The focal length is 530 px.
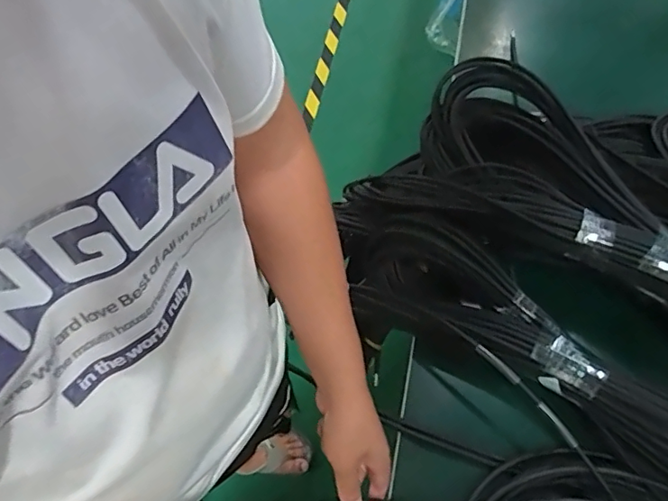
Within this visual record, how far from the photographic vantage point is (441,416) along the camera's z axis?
0.585 m

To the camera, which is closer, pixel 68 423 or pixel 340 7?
pixel 68 423

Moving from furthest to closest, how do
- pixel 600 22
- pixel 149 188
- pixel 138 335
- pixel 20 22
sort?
1. pixel 600 22
2. pixel 138 335
3. pixel 149 188
4. pixel 20 22

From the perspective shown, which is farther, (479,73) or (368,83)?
(368,83)

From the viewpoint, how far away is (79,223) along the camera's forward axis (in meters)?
0.231

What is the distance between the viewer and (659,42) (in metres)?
1.114

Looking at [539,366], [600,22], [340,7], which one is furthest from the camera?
[340,7]

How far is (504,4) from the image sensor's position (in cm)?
156.5

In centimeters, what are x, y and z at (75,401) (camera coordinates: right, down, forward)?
(-13.6, 7.9, 27.2)

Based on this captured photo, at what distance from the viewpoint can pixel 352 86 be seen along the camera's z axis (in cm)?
224.1

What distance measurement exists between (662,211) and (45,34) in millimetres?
618

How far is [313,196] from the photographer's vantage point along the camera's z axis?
452 mm

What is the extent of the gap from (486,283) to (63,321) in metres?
0.426

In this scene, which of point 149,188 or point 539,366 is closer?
point 149,188

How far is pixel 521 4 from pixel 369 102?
2.549ft

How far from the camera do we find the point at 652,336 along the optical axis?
1.996 ft

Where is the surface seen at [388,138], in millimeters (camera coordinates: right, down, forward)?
(214, -446, 2095)

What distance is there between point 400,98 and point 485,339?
165.6 cm

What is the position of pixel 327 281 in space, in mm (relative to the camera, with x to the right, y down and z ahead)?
(-6, 28, 470)

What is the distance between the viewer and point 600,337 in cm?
63.0

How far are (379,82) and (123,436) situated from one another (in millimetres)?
2049

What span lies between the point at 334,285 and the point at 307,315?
37 millimetres

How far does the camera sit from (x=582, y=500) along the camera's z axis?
517 millimetres
